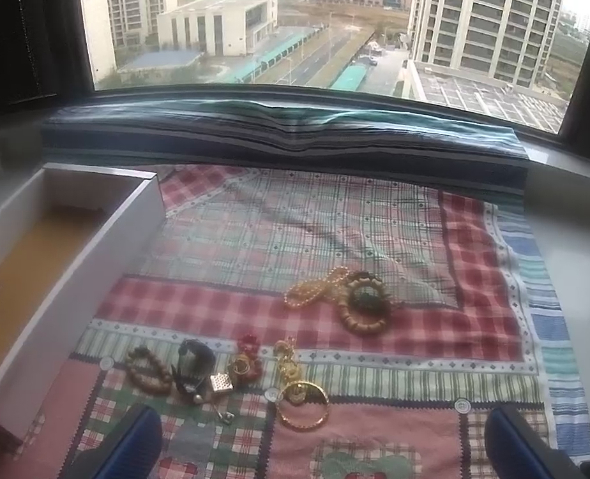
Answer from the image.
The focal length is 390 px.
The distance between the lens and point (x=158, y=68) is 919 millimeters.
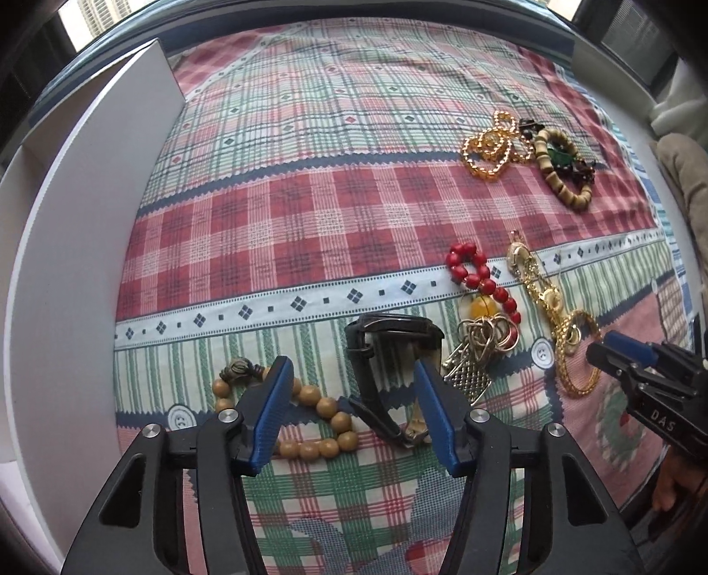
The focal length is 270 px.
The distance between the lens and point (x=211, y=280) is 159 millimeters.
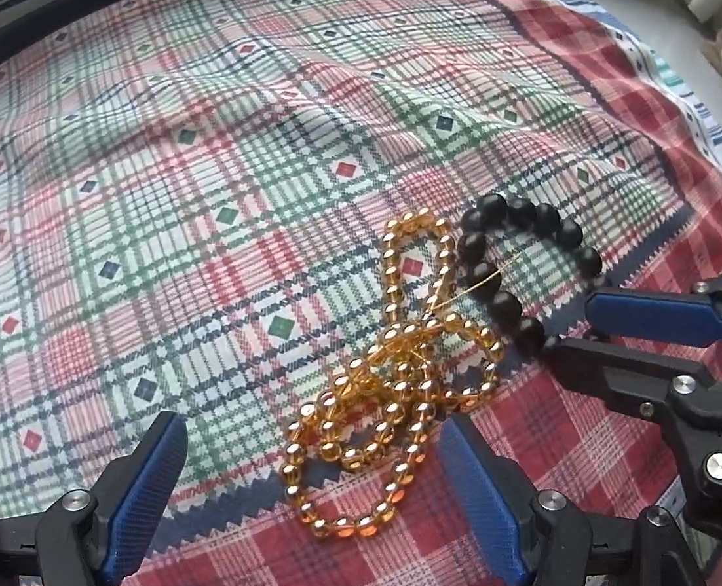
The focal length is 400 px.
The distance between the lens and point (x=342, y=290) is 143 millimeters.
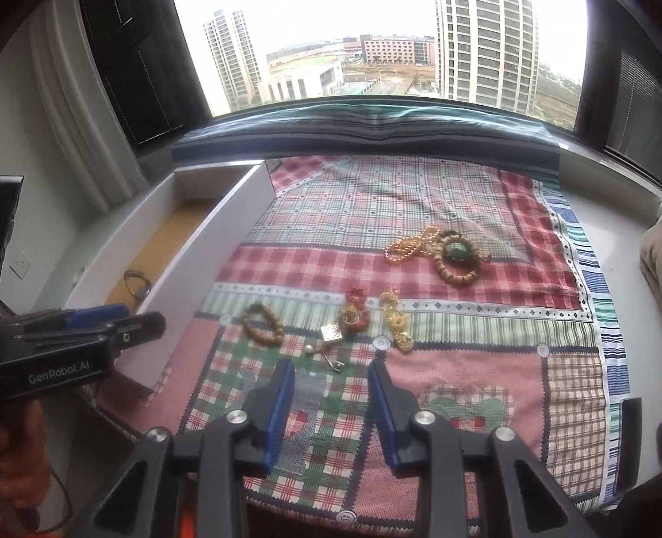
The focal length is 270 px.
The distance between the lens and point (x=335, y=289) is 415 millimeters.
